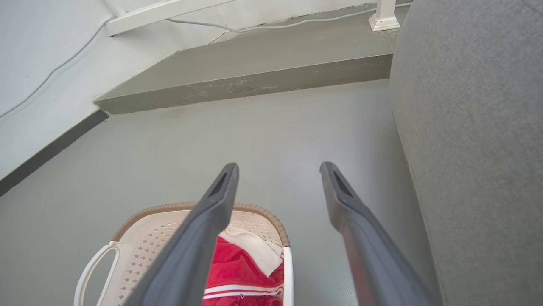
- Q: distance between the spot at pixel (254, 206) and the spot at pixel (244, 259) in millimetres? Format: JSON
- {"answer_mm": 113}
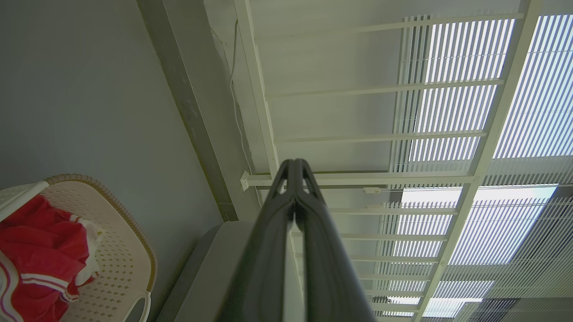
- Q: distance between the spot at pixel (175, 22) and the spot at pixel (241, 80) in millimetres? Format: JSON
- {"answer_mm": 367}
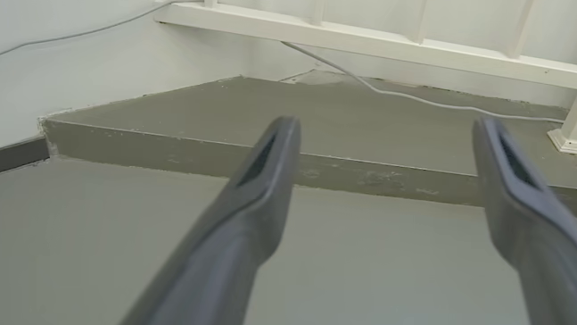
- Q: distance between the spot at pixel (120, 52) and the spot at pixel (144, 190) in millimetres? Format: JSON
- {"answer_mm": 228}
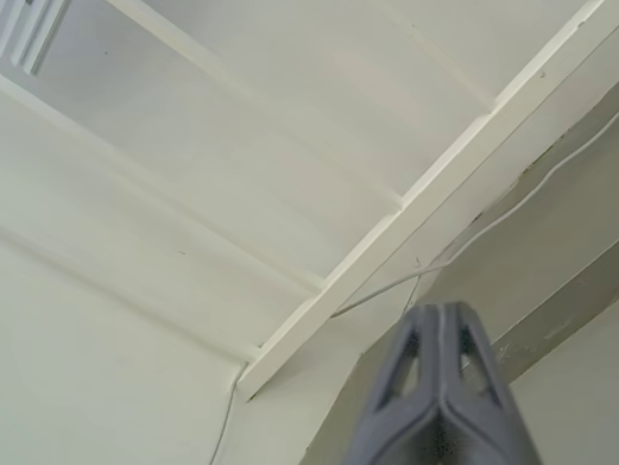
- Q: distance between the spot at pixel (263, 23) and the spot at pixel (44, 331) in millimetres? Format: JSON
- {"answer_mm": 553}
